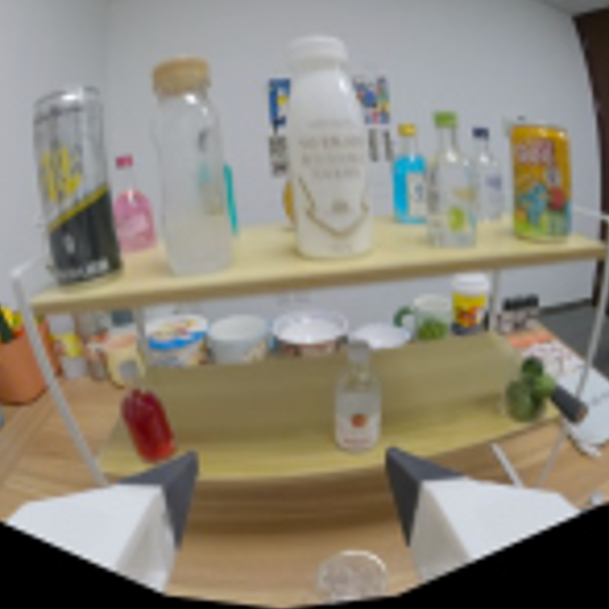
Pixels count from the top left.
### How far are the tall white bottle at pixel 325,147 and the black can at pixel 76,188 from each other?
Somewhere around 16.5 cm.

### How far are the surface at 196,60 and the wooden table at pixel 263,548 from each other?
Somewhere around 47.2 cm.

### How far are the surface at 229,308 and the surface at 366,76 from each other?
Somewhere around 161.8 cm.

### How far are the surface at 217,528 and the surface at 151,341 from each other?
Somewhere around 38.1 cm.

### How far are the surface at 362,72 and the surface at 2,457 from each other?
Somewhere around 223.3 cm.

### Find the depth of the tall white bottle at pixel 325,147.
Somewhere near 20.4 cm.

